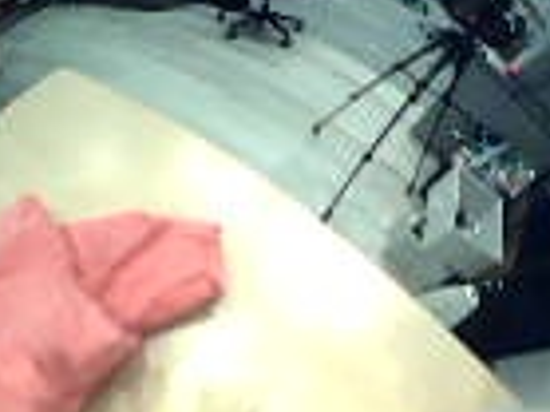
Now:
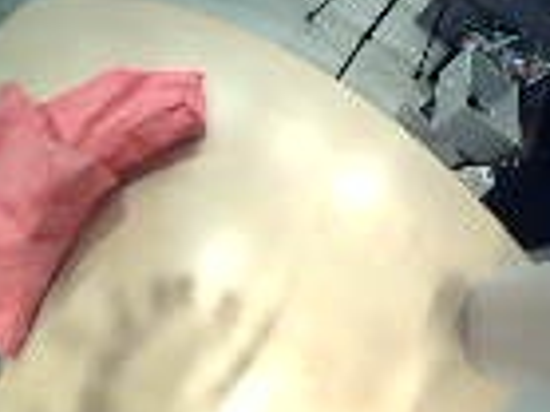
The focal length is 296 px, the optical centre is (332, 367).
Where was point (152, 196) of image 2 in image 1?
[172, 357]
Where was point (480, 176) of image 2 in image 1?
[465, 295]
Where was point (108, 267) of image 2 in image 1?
[128, 410]
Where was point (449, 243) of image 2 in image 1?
[440, 395]
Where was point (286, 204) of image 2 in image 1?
[294, 363]
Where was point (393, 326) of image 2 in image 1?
out of view
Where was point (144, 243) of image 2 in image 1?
[163, 393]
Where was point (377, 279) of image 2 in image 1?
out of view
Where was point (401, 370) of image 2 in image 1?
out of view
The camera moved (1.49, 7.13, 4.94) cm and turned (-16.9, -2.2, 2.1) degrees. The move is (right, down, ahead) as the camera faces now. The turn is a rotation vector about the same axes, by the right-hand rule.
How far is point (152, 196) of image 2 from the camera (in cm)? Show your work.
In image 1: (172, 357)
Lens distortion: too large to triangulate
Depth by eye ≈ 25.4 cm
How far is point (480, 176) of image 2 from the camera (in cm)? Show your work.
In image 1: (465, 295)
Lens distortion: too large to triangulate
Depth by eye ≈ 79.1 cm
